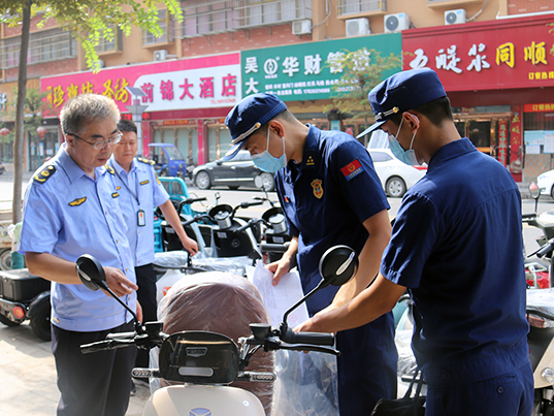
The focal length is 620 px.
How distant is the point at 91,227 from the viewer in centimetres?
263

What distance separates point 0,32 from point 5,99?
17.1ft

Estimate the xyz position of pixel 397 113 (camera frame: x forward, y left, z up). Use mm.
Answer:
(2097, -405, 320)

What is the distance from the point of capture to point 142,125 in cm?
2914

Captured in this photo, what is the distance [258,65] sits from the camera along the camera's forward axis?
79.3 feet

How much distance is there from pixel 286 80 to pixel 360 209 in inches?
849

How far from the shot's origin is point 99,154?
2658 millimetres

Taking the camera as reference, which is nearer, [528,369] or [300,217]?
[528,369]

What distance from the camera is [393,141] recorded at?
2274mm

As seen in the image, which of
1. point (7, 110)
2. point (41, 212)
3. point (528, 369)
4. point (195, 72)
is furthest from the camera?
point (7, 110)

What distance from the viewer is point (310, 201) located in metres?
2.89

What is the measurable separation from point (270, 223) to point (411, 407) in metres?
3.97

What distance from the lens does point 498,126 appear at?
20541 mm

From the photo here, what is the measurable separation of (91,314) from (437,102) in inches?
64.9

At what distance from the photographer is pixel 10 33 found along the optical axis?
3536 centimetres

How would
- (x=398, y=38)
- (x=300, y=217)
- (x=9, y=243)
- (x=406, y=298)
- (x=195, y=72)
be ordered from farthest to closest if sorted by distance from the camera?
(x=195, y=72), (x=398, y=38), (x=9, y=243), (x=406, y=298), (x=300, y=217)

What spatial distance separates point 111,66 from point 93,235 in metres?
29.6

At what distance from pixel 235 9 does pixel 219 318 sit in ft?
83.1

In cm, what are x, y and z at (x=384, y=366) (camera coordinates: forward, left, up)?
(268, -45, -67)

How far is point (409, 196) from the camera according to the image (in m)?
1.95

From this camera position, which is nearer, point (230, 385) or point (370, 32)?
point (230, 385)

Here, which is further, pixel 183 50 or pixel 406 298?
pixel 183 50

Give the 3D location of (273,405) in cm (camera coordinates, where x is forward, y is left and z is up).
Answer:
(230, 1, -73)
